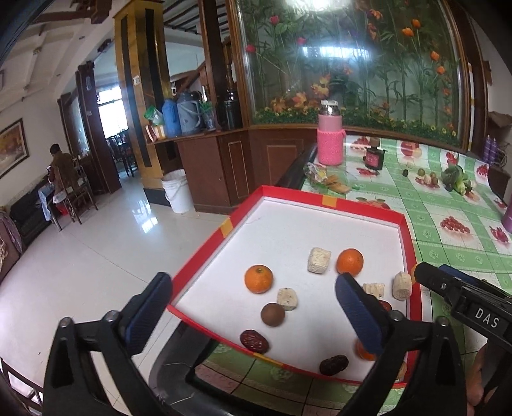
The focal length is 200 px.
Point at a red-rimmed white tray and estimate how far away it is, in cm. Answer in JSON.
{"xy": [274, 230], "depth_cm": 29.0}
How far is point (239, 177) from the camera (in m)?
1.579
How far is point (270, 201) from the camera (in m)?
0.355
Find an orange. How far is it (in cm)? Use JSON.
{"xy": [258, 279], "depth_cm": 19.1}
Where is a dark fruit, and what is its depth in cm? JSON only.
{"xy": [335, 364], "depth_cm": 11.7}
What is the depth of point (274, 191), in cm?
34.7
